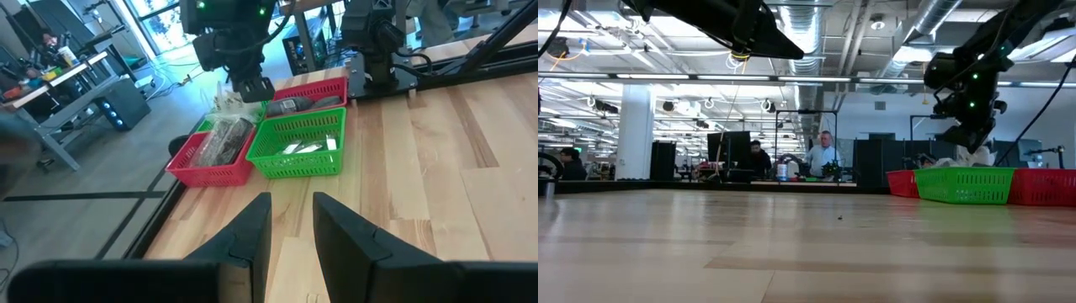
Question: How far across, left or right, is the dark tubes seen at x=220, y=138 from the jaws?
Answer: Left by 106 millimetres.

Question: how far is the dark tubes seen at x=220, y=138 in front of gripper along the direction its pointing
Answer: 399 millimetres.

